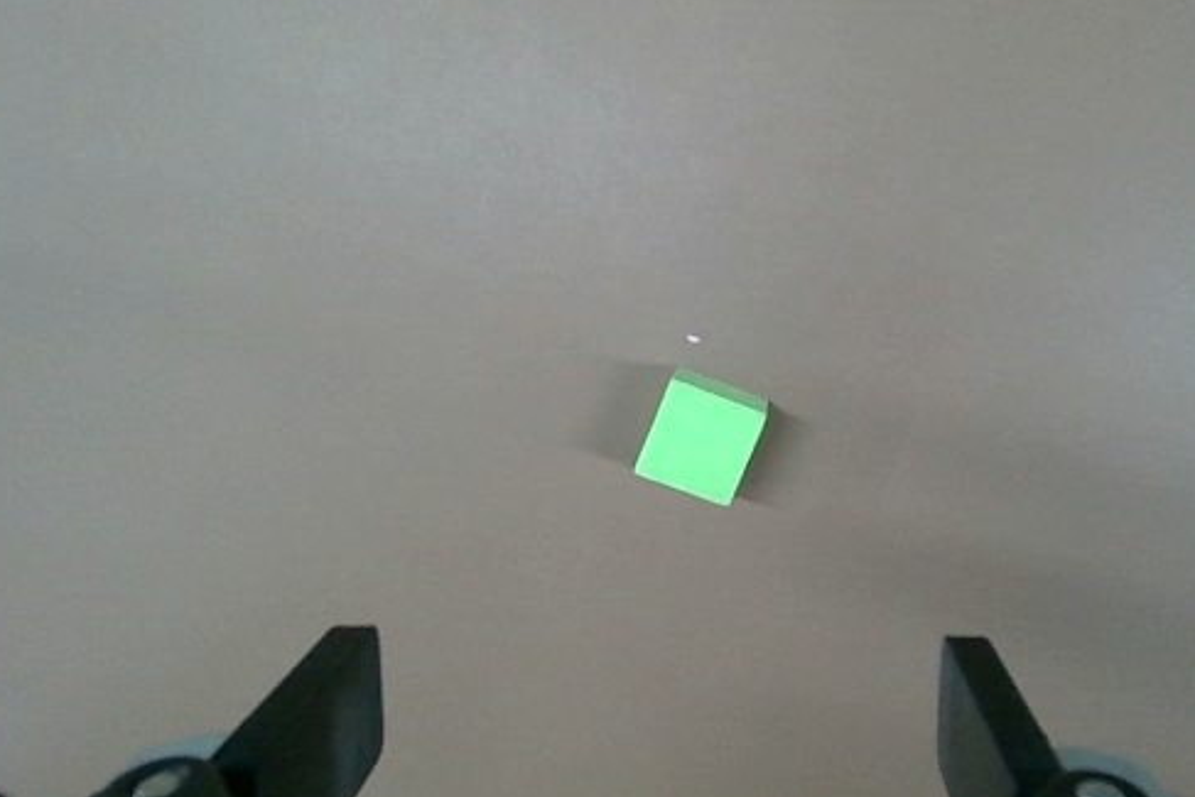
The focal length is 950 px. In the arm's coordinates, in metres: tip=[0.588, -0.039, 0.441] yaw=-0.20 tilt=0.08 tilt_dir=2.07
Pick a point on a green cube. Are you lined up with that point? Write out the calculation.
Green cube: pixel (705, 430)
Where the gripper would land: (741, 415)
Error right in the image ≈ -0.022 m
Error up in the image ≈ -0.009 m
Image right, in the arm's axes = (cos(yaw), sin(yaw)) = (cos(-0.20), sin(-0.20)) = (0.980, -0.199)
Image up, in the arm's axes = (-sin(yaw), cos(yaw)) = (0.199, 0.980)
Move = error right × image right + error up × image up = -0.022 × (0.980, -0.199) + (-0.009) × (0.199, 0.980) = (-0.023, -0.004) m
Target = tip + move = (0.588, -0.039) + (-0.023, -0.004) = (0.565, -0.043) m
Length of the move = √((-0.023)² + (-0.004)²) = 0.023 m
Lined up (within 0.02 m)? 0.023 ≥ 0.02, so no
